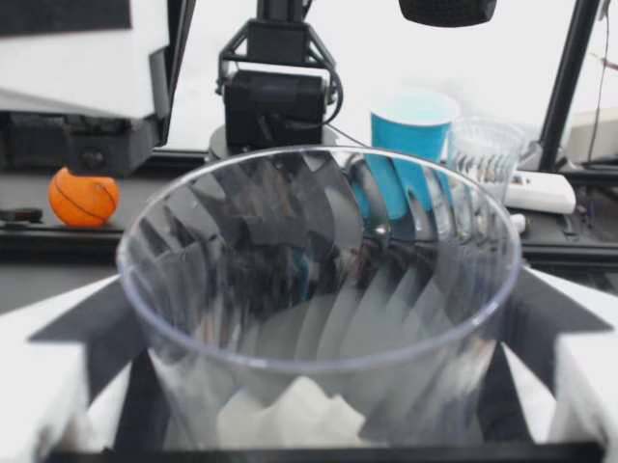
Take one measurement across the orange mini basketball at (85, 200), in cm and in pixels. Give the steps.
Physical size: about 6.4 cm
Opposite edges: (48, 193), (118, 207)
Size in pixels = sqrt((118 - 48)^2 + (207 - 193)^2) = 71 px
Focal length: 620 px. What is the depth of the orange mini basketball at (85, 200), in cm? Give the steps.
Distance from the camera = focal length * physical size / size in pixels = 620 * 6.4 / 71 = 55.9 cm
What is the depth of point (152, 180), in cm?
68.2
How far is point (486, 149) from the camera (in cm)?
60.7
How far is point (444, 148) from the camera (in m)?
0.64
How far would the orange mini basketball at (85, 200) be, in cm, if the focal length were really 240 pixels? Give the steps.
Distance from the camera = focal length * physical size / size in pixels = 240 * 6.4 / 71 = 21.6 cm
